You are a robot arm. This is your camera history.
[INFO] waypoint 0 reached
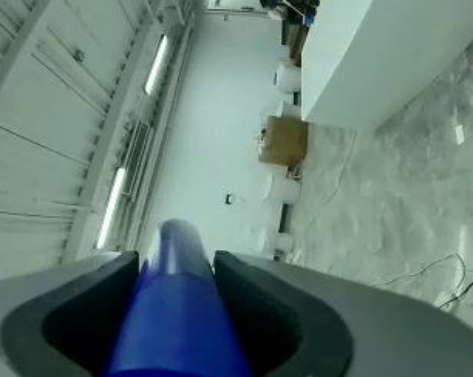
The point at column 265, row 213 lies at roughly four hundred twenty-four centimetres from the camera.
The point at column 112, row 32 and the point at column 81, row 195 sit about two hundred twenty-two centimetres from each other.
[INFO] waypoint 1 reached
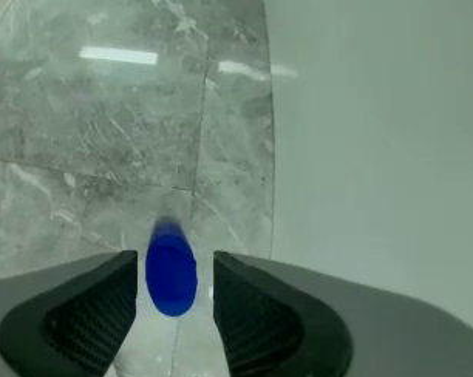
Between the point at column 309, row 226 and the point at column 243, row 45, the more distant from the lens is the point at column 243, row 45.
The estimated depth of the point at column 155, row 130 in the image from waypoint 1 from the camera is thirty centimetres.
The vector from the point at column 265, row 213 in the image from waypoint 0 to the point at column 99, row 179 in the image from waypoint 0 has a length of two hundred seventy-eight centimetres.
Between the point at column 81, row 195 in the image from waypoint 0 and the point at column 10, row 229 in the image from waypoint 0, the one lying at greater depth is the point at column 81, row 195 in the image from waypoint 0.
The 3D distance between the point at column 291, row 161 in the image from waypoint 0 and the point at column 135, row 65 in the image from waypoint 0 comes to two hundred eighty-eight centimetres.
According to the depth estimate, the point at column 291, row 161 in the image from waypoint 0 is three hundred ninety-one centimetres from the camera.
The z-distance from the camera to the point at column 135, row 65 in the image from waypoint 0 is two hundred seventy-nine centimetres.
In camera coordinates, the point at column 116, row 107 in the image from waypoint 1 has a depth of twenty-eight centimetres.
